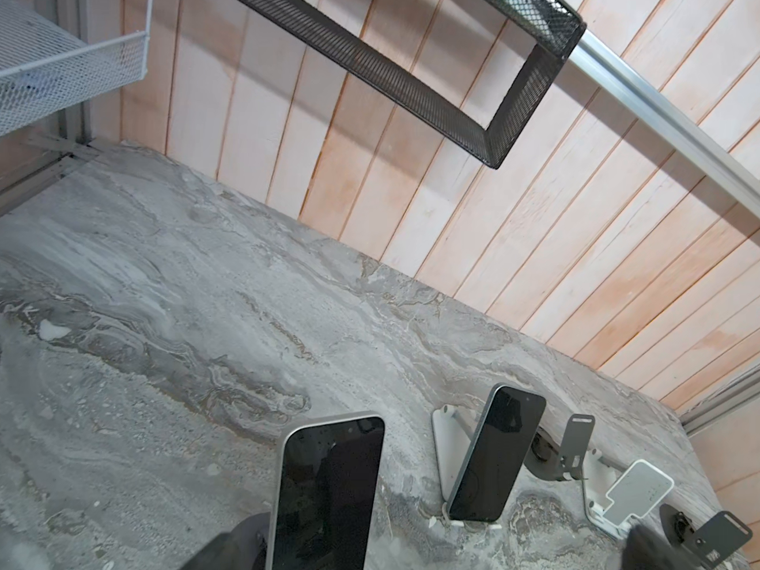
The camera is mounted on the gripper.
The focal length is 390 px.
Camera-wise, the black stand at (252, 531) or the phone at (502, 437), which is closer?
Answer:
black stand
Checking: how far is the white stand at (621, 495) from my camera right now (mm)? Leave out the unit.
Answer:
513
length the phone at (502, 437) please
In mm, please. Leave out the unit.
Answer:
143
